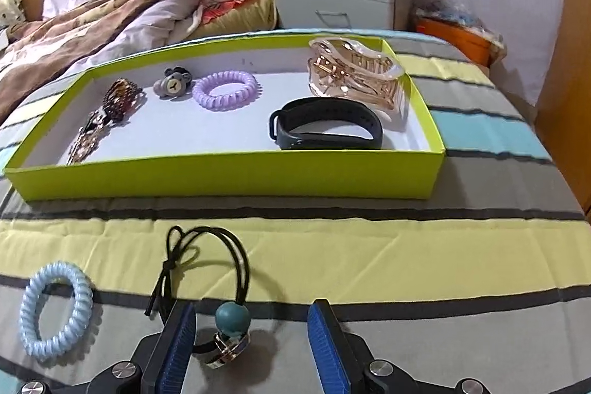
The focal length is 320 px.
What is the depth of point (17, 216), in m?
0.192
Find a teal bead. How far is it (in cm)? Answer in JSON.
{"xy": [232, 319], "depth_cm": 10.9}
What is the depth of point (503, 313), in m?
0.106
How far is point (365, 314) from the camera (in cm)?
12.1
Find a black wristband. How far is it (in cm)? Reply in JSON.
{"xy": [307, 110], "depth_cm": 18.4}
